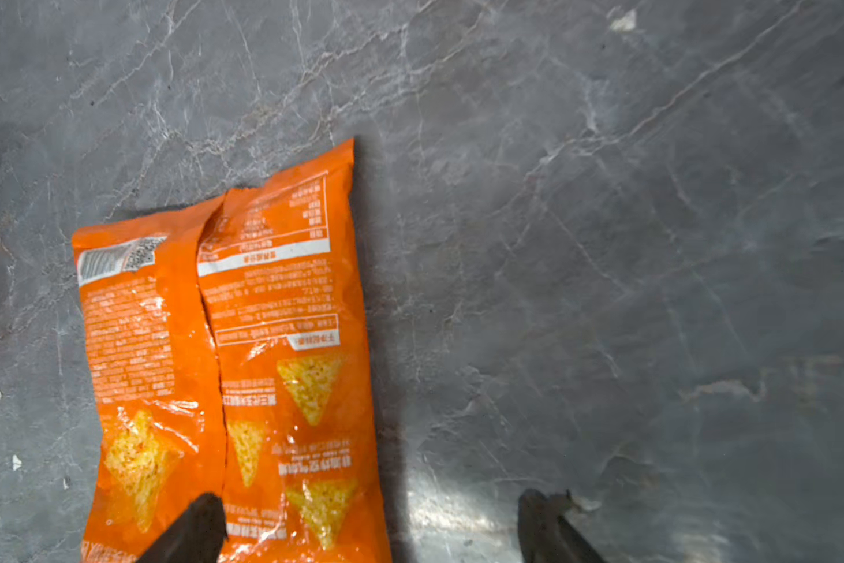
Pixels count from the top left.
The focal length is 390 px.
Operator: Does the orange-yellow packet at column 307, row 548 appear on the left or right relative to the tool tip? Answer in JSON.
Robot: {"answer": "left"}
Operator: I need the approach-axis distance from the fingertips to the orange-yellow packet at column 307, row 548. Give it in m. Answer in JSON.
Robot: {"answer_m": 0.010}
